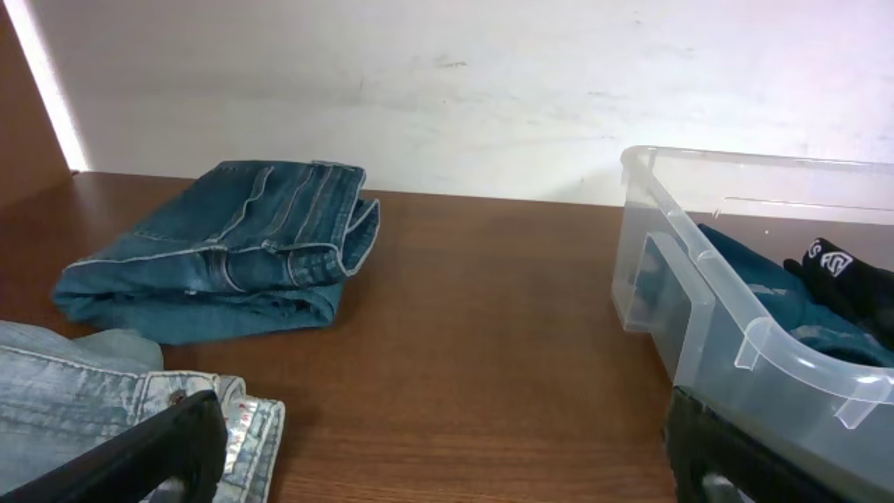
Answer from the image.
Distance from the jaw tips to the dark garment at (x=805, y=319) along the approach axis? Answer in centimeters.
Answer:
about 18.8 cm
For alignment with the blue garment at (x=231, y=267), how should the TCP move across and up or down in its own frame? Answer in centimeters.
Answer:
left by 16.7 cm and down by 9.1 cm
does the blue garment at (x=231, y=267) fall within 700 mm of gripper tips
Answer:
yes
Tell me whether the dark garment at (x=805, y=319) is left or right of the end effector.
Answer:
right
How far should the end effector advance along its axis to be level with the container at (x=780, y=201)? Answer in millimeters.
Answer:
about 320 mm
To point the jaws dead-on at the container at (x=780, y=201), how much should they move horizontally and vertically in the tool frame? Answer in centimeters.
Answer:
right by 30.4 cm and down by 6.8 cm
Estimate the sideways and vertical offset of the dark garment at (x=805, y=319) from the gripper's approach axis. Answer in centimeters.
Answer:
right by 24.7 cm and down by 10.6 cm
